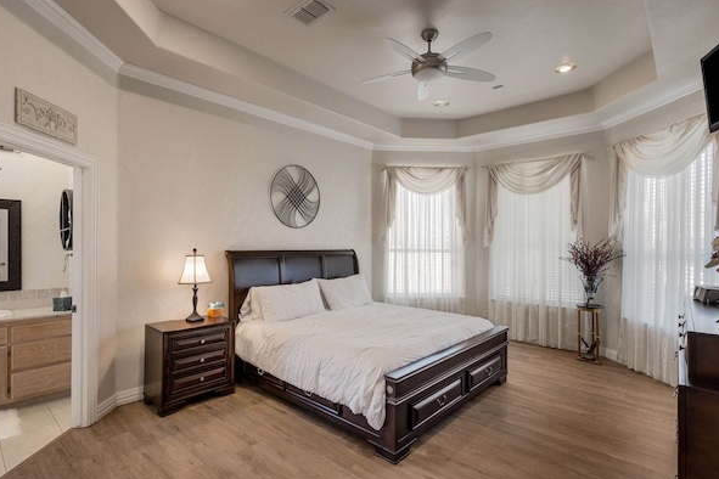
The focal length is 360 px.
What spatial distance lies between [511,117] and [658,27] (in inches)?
94.4

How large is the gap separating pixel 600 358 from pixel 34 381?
5856 mm

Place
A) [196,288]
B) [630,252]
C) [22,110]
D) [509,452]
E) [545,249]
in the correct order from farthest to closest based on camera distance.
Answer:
1. [545,249]
2. [630,252]
3. [196,288]
4. [509,452]
5. [22,110]

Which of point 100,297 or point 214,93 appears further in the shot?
point 214,93

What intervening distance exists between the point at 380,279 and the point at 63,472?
13.2 ft

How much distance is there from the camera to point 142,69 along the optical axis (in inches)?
121

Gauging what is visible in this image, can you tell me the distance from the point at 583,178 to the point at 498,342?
249 cm

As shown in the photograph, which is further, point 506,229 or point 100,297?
point 506,229

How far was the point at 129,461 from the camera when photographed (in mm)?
2234

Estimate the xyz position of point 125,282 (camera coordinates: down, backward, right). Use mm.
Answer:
(369, -3029, -1983)

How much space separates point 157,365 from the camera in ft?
9.45

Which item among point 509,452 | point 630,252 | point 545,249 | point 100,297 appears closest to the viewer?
point 509,452

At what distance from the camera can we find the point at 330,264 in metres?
4.64

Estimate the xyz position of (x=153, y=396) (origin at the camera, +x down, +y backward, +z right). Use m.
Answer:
(1.30, -2.93, -1.70)

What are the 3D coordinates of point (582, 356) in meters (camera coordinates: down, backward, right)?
(1.41, -4.34, 2.66)

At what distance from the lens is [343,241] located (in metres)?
5.06

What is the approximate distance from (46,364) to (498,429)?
3.85 metres

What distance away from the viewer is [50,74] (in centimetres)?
217

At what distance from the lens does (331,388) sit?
256 cm

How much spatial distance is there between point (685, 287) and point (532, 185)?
2.06 metres

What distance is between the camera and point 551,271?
15.8ft

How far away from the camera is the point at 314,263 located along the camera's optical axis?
447 cm

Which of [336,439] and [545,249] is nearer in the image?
[336,439]
